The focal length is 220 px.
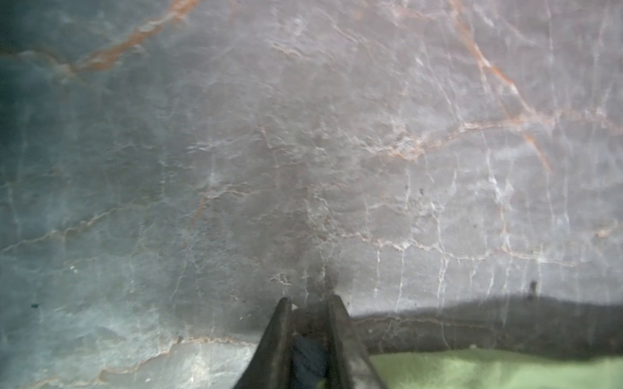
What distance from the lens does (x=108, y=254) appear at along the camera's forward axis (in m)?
0.090

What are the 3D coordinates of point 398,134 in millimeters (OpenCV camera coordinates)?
(39, -25, 98)

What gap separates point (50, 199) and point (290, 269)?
10.1 centimetres

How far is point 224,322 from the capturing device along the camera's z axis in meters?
0.095

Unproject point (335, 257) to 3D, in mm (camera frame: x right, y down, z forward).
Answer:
(10, 26, 98)

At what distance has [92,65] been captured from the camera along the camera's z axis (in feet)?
0.287

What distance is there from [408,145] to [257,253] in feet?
0.263

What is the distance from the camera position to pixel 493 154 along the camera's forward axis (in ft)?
0.336

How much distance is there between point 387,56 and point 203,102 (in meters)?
0.082

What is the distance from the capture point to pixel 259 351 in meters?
0.065

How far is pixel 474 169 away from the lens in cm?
10.2

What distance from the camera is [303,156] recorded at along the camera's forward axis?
9.5 cm

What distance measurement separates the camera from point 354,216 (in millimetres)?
98

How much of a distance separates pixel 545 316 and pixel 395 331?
0.074 metres

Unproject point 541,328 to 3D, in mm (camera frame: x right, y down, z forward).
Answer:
(110, 60, 107)

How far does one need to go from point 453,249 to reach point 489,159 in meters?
0.042

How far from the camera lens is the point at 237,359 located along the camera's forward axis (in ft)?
0.314

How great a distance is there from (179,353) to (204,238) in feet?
0.153
